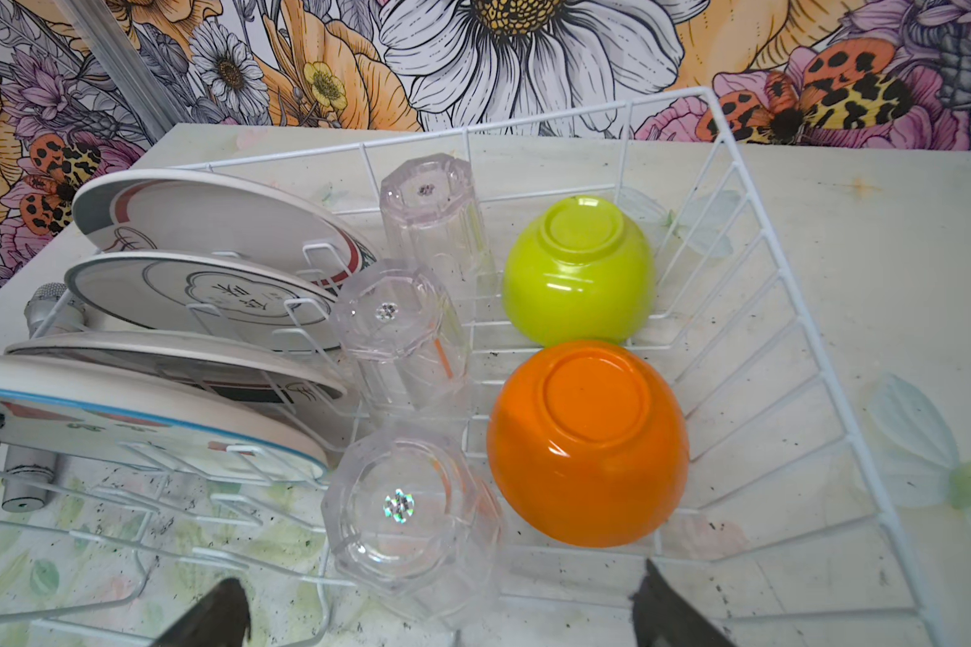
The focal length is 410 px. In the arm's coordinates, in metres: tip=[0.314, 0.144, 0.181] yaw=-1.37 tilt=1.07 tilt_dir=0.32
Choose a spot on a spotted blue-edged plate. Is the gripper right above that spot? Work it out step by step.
Spotted blue-edged plate: at (115, 413)
Going straight down, the gripper lands at: (499, 636)
Error right in the picture ≈ -0.112 m
Error up in the picture ≈ 0.056 m
Picture right, in the arm's axes = (cos(yaw), sin(yaw)) = (cos(-1.37), sin(-1.37)) = (0.199, -0.980)
Picture up, in the arm's axes = (-sin(yaw), cos(yaw)) = (0.980, 0.199)
Move = error right · picture right + error up · picture up = -0.112 · (0.199, -0.980) + 0.056 · (0.980, 0.199) = (0.033, 0.121) m
Target = tip + move = (0.314, 0.144) + (0.033, 0.121) = (0.347, 0.265) m
Distance to move = √(0.033² + 0.121²) = 0.125 m
Lined up (within 0.02 m)? 0.125 ≥ 0.02, so no
